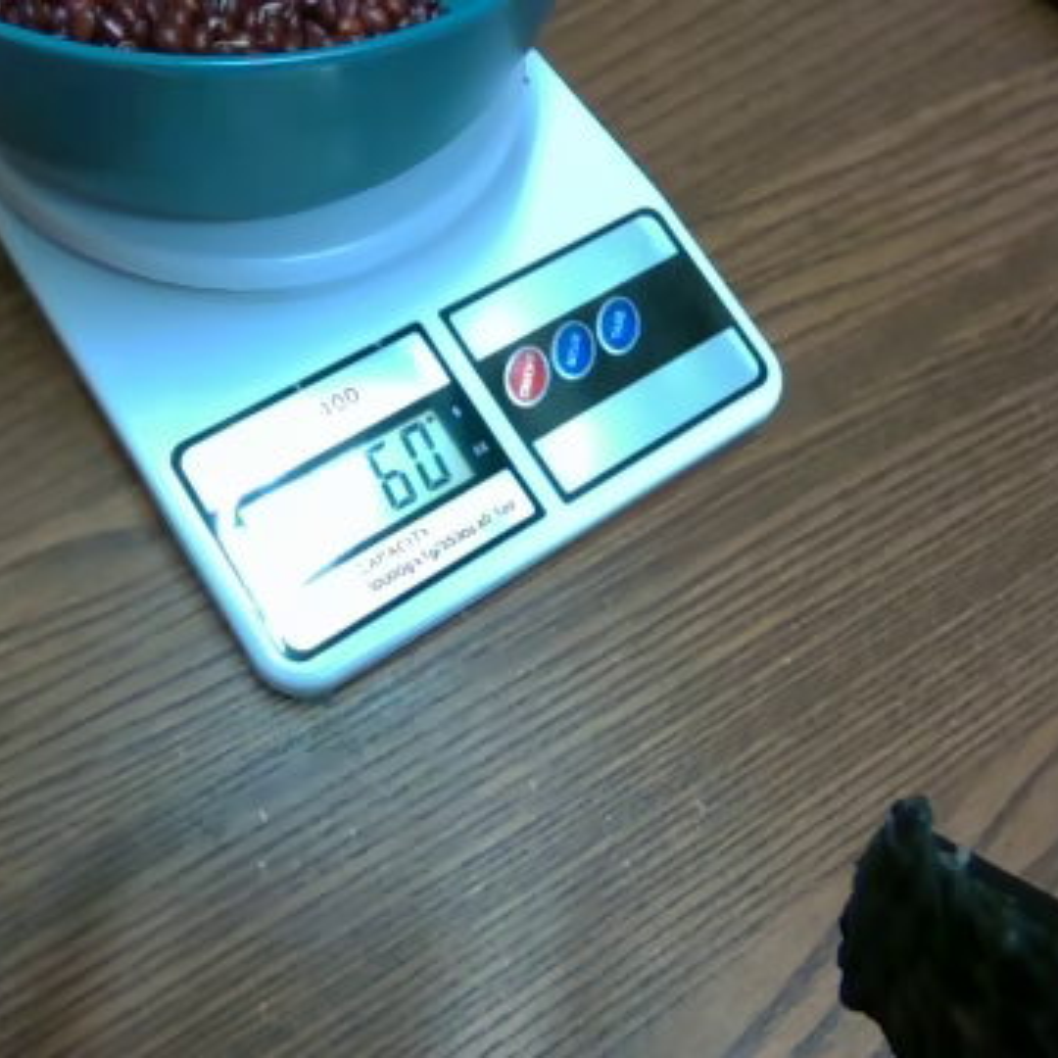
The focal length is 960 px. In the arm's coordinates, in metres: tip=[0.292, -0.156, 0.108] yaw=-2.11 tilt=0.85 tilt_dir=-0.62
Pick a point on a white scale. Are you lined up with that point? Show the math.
White scale: at (404, 371)
Where the gripper would land if lowered straight down: (362, 900)
Gap right in the image ~ 0.004 m
Gap up in the image ~ 0.116 m
Image right, in the arm's axes = (cos(yaw), sin(yaw)) = (cos(-2.11), sin(-2.11)) = (-0.513, -0.858)
Image up, in the arm's axes = (-sin(yaw), cos(yaw)) = (0.858, -0.513)
Move = gap right * image right + gap up * image up = 0.004 * (-0.513, -0.858) + 0.116 * (0.858, -0.513) = (0.097, -0.063) m
New position = tip + move = (0.292, -0.156) + (0.097, -0.063) = (0.389, -0.219) m
Length of the move = sqrt(0.097**2 + (-0.063)**2) = 0.116 m
Lined up (within 0.02 m)? 0.116 >= 0.02, so no
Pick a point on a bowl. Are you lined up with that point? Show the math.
Bowl: at (201, 136)
Where the gripper would land if lowered straight down: (362, 900)
Gap right in the image ~ -0.036 m
Gap up in the image ~ 0.121 m
Image right, in the arm's axes = (cos(yaw), sin(yaw)) = (cos(-2.11), sin(-2.11)) = (-0.513, -0.858)
Image up, in the arm's axes = (-sin(yaw), cos(yaw)) = (0.858, -0.513)
Move = gap right * image right + gap up * image up = -0.036 * (-0.513, -0.858) + 0.121 * (0.858, -0.513) = (0.122, -0.031) m
New position = tip + move = (0.292, -0.156) + (0.122, -0.031) = (0.414, -0.187) m
Length of the move = sqrt(0.122**2 + (-0.031)**2) = 0.126 m
Lined up (within 0.02 m)? 0.126 >= 0.02, so no
